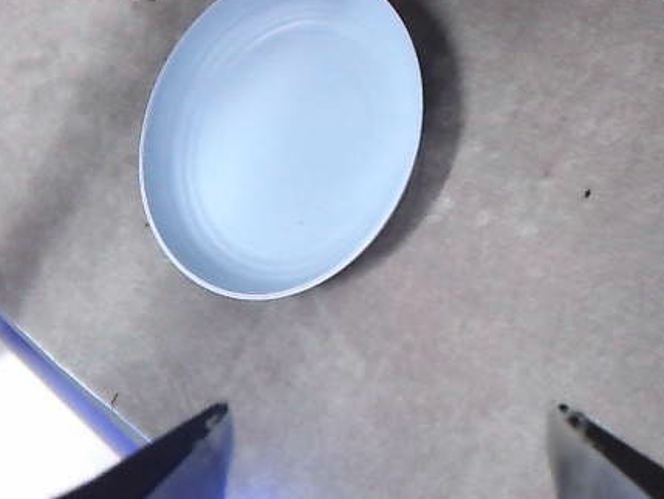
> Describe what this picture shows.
A pale blue, round plate or shallow dish lies empty on a mottled grey-brown surface, with two dark gripper fingertips at the bottom and a bright white and blue object in the lower left corner.
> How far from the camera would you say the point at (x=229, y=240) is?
approximately 45 cm
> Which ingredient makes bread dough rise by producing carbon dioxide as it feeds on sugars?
Yeast
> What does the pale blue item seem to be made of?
Plastic, by the look of it
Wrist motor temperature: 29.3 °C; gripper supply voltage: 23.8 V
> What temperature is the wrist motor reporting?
29.3 °C
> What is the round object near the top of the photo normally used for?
Serving or holding food
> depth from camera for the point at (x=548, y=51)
approximately 36 cm
